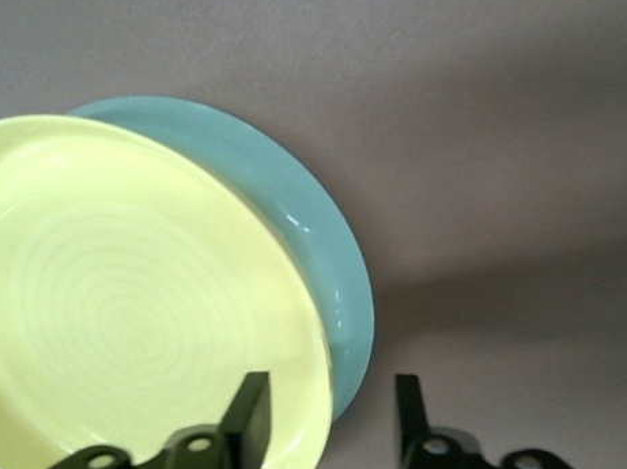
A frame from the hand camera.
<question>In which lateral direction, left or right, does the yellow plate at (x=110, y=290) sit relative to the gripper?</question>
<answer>left</answer>
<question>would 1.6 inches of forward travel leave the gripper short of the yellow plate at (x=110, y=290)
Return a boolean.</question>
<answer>true</answer>
